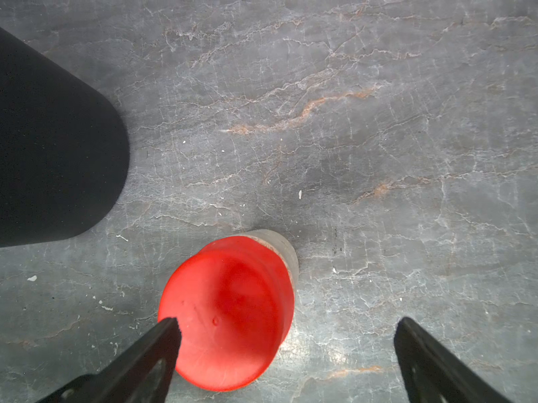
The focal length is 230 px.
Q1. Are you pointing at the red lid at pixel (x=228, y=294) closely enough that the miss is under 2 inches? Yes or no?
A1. Yes.

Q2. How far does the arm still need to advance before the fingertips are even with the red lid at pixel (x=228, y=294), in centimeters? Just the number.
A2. 1.7

